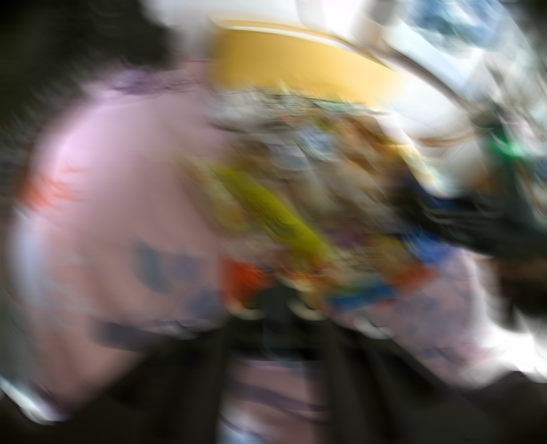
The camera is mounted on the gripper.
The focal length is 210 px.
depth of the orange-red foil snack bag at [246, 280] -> 0.148 meters
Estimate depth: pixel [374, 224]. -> 0.188 meters
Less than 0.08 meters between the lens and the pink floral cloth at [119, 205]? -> no
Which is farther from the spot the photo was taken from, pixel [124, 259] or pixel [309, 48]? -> pixel [309, 48]
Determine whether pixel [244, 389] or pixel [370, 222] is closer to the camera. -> pixel [244, 389]
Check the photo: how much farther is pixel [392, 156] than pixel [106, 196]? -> 0.085 meters
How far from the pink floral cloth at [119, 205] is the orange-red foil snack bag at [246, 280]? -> 0.150 meters
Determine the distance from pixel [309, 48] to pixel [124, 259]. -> 0.342 meters
